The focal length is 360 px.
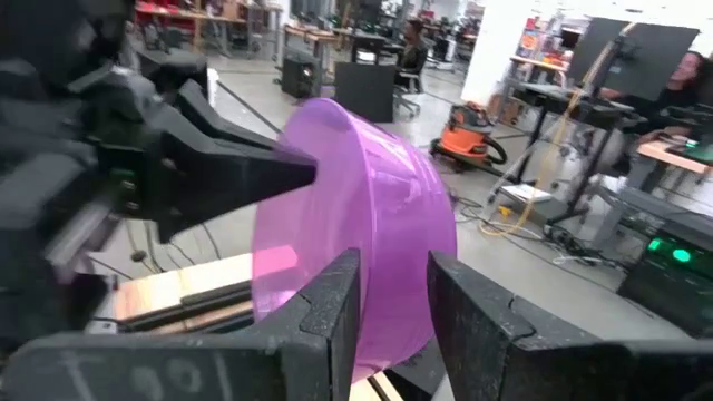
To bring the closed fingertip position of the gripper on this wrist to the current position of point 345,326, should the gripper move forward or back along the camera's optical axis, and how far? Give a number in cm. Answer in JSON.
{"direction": "back", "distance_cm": 3.5}

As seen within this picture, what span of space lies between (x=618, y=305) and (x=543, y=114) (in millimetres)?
1435

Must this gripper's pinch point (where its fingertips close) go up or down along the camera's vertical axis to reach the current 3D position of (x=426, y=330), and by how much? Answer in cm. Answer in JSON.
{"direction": "down", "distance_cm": 2.7}

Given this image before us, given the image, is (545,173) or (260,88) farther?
(260,88)

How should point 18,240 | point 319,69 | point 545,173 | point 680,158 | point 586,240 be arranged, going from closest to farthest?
point 18,240
point 680,158
point 586,240
point 545,173
point 319,69

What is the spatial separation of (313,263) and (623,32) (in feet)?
8.905

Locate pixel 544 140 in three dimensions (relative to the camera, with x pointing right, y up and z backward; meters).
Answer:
(1.532, 0.514, -2.993)

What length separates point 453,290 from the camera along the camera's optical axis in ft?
0.260

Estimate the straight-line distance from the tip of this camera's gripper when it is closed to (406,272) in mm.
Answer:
9

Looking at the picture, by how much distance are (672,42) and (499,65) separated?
249.1 cm

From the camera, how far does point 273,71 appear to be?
17.706 ft

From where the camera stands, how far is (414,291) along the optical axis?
4.67 inches

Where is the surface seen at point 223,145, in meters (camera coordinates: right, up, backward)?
(-0.065, 0.027, -0.172)

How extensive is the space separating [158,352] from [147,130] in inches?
5.64

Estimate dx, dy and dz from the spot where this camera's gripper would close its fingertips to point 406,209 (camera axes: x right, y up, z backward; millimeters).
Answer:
(5, 16, -12)

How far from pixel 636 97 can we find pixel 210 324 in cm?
273.4

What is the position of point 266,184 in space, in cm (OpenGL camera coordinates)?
(-4.8, 0.9, -18.5)

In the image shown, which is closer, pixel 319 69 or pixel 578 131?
pixel 578 131

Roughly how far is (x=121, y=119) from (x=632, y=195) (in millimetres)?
2688

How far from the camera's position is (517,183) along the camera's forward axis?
9.878 ft

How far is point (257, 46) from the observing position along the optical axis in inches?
209.40

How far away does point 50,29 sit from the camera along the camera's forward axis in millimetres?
142

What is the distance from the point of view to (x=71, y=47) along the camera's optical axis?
147 millimetres

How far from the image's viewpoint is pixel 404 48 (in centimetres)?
458.6

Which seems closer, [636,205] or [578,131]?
[636,205]

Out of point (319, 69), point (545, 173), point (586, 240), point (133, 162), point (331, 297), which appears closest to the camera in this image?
point (331, 297)

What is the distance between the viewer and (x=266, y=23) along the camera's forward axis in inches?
205.15
